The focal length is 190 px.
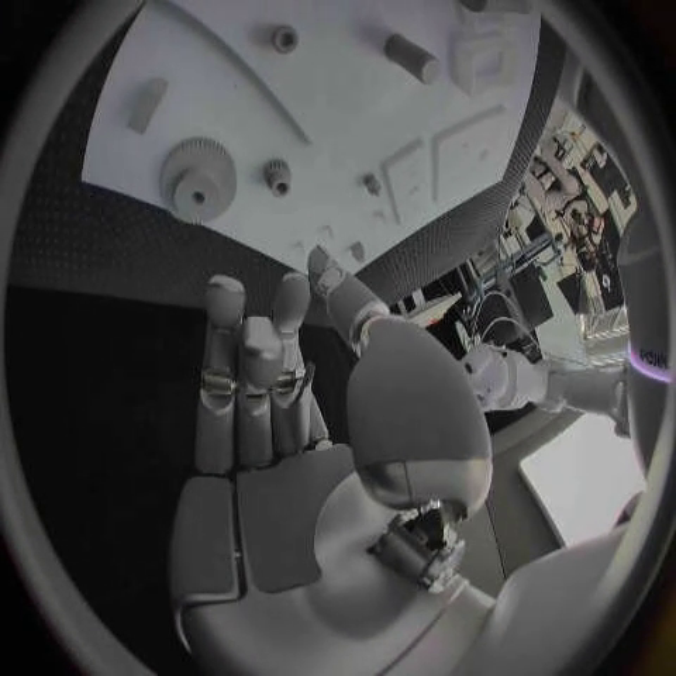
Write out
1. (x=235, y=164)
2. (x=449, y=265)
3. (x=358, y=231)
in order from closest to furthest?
(x=235, y=164), (x=358, y=231), (x=449, y=265)

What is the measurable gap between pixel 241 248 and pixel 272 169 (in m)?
0.094

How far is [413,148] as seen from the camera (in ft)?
0.486

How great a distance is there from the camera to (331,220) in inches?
8.50

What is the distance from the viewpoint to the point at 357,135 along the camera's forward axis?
5.06 inches

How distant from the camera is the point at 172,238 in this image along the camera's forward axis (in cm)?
13.5

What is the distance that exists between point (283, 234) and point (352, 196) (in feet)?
0.284

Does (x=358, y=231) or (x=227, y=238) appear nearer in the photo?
(x=227, y=238)

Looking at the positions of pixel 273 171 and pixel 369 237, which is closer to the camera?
pixel 273 171

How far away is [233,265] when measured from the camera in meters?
0.212

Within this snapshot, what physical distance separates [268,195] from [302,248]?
0.091 meters

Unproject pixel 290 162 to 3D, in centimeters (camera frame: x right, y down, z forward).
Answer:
(-3.6, -11.9, 13.3)

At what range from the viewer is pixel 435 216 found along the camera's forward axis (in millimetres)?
276

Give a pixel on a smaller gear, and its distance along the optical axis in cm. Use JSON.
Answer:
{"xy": [276, 175], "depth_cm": 12.5}

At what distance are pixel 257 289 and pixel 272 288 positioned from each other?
0.090 feet

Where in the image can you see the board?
(354, 85)

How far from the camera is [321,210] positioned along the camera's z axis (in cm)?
19.6

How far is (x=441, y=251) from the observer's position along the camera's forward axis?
1.401ft

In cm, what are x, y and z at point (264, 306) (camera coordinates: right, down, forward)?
(-12.7, -4.6, 33.4)
